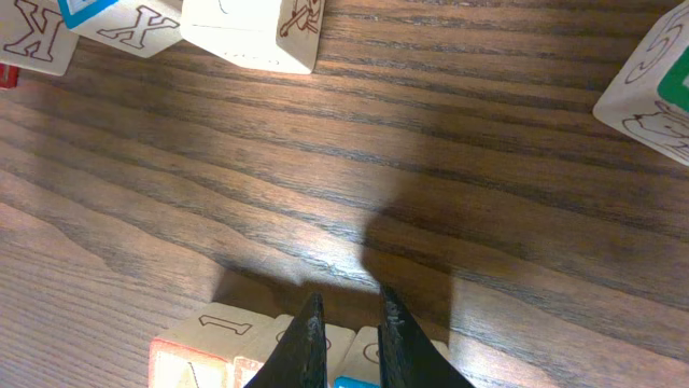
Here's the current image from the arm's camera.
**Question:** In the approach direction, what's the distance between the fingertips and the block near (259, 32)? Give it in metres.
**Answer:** around 0.027 metres

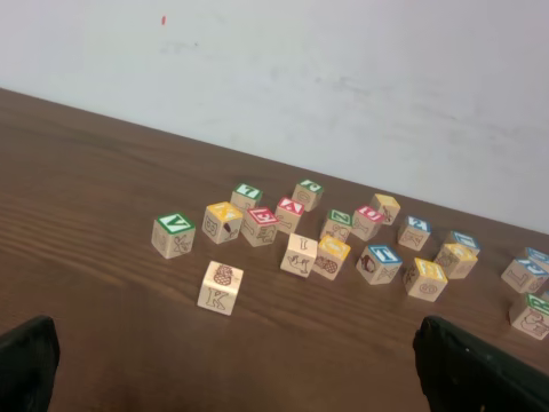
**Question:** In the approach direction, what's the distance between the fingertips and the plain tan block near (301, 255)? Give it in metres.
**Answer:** around 0.239 metres

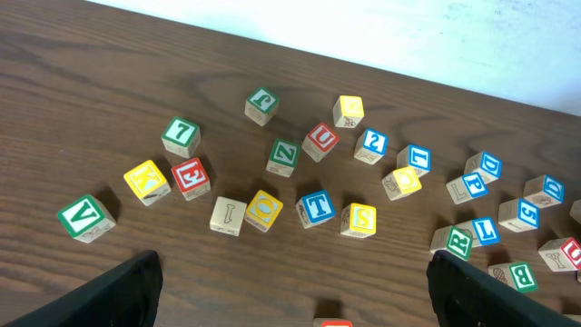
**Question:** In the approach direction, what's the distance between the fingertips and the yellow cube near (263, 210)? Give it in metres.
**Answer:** around 0.177 metres

